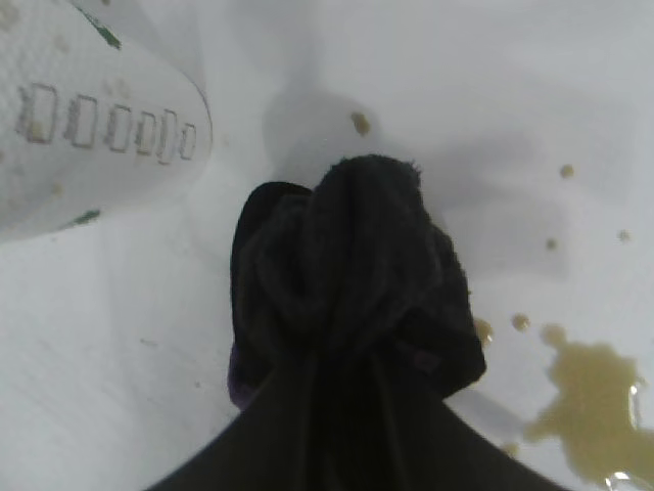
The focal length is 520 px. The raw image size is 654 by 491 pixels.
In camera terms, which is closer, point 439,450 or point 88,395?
point 439,450

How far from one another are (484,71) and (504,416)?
4.61 inches

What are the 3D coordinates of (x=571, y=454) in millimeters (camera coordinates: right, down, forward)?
(77, 70, 169)

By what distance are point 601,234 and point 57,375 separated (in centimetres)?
21.8

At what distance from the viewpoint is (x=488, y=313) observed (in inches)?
6.94

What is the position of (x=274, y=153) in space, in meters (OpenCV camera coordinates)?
(-0.021, -0.030, 0.198)

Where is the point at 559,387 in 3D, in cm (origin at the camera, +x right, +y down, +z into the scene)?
(7.4, 4.9, 17.0)

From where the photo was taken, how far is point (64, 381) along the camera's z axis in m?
0.223

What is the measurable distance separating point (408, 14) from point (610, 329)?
126 mm

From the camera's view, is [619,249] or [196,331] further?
[196,331]

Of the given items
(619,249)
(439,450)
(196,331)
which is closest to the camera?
(439,450)

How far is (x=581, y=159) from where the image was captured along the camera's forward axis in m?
0.173

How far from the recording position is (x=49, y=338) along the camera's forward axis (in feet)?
0.739

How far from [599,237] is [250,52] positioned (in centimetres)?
14.0

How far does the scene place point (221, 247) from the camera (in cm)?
20.4

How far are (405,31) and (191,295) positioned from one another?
0.128 meters

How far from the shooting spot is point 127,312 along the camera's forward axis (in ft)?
0.705

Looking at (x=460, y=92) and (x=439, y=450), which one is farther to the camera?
(x=460, y=92)

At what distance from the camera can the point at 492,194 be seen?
0.584ft

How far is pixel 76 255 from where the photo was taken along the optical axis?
0.221 meters

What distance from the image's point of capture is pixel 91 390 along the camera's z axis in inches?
8.64

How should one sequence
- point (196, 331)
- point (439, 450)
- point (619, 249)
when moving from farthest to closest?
point (196, 331), point (619, 249), point (439, 450)

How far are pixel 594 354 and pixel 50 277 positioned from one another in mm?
211
